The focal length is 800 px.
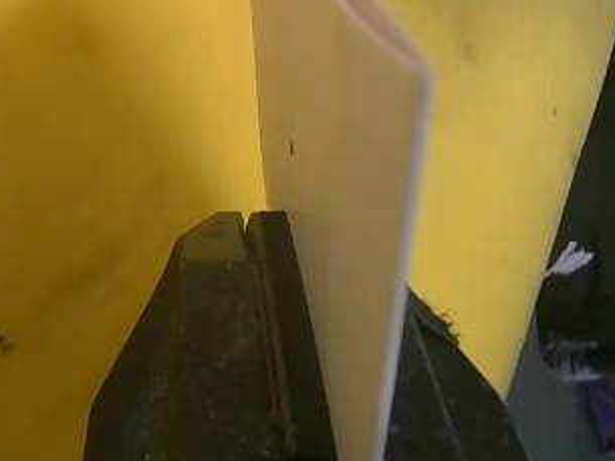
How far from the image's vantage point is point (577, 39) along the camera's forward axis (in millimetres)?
302

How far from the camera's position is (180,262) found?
0.276 ft

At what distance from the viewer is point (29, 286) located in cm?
10.2

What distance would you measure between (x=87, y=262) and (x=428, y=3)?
0.143m

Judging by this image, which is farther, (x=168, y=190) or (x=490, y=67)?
(x=490, y=67)

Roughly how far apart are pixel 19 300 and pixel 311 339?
0.156ft

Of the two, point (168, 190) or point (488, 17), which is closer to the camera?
point (168, 190)

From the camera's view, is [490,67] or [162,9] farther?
[490,67]

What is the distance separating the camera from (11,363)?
0.097m

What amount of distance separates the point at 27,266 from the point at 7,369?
0.014 meters

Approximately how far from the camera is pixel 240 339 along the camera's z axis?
0.069 m

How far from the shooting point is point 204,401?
63 millimetres

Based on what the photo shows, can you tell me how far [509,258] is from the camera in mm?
214

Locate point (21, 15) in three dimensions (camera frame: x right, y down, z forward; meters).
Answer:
(-0.043, -0.032, 0.113)

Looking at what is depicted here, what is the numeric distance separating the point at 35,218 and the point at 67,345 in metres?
0.018

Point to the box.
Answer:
(333, 178)

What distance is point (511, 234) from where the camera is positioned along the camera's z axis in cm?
21.8

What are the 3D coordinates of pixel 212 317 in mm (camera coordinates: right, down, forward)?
(-9, 8, 72)
